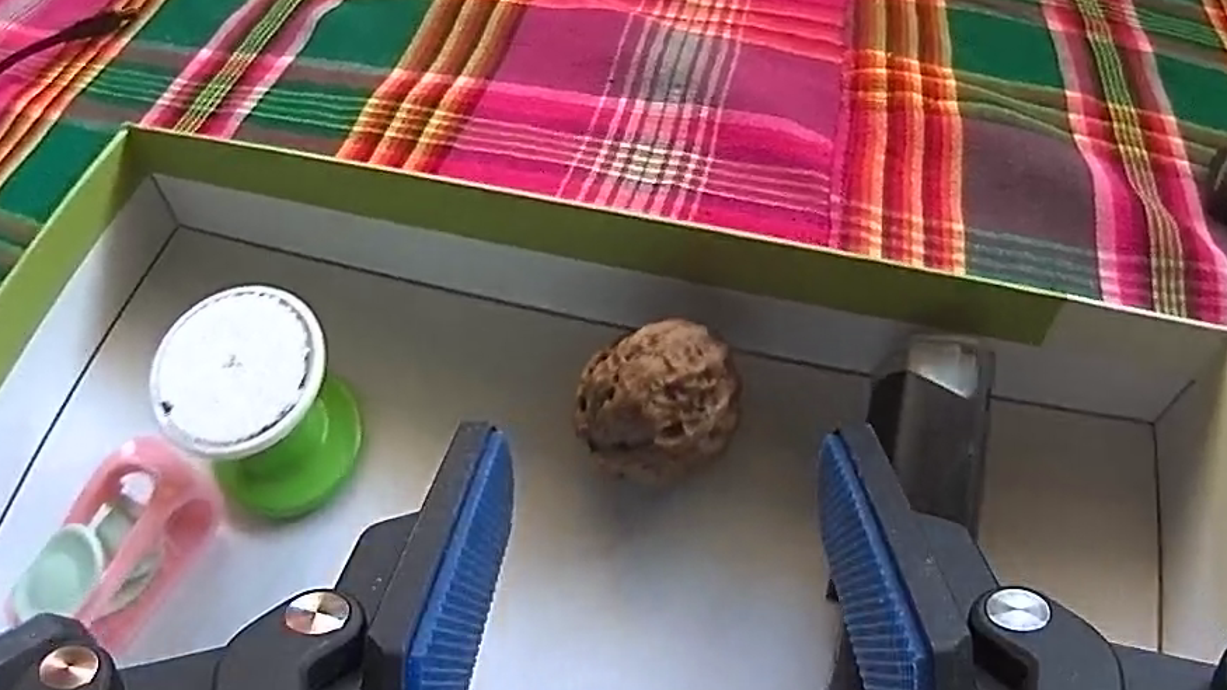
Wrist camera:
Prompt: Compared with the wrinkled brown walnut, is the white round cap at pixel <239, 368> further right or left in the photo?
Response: left

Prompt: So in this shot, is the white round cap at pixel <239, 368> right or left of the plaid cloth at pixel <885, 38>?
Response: left

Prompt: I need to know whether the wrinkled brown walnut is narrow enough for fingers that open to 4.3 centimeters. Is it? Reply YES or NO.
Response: YES

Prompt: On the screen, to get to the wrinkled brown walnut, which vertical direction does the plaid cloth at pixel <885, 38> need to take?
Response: down

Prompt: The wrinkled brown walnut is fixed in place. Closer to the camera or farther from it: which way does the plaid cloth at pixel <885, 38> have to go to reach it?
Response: closer

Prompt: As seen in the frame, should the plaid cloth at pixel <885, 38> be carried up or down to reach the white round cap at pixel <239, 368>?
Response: down

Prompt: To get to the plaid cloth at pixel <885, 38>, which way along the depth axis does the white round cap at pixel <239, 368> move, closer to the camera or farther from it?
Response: farther

